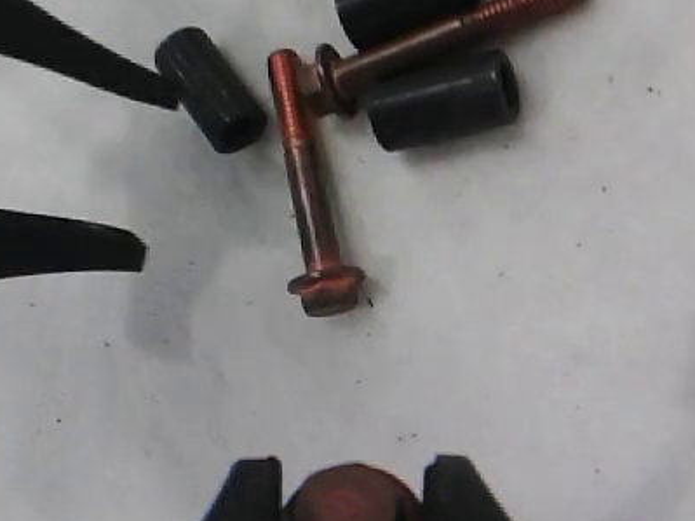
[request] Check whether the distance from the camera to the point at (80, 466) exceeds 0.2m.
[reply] Yes.
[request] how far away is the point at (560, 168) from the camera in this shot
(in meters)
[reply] 0.196m.
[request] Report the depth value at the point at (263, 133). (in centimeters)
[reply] 23.6cm.
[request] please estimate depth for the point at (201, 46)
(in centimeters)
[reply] 23.3cm.
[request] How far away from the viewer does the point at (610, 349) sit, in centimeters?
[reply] 19.2cm.
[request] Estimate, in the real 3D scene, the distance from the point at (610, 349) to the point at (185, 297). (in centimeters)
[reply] 12.0cm.
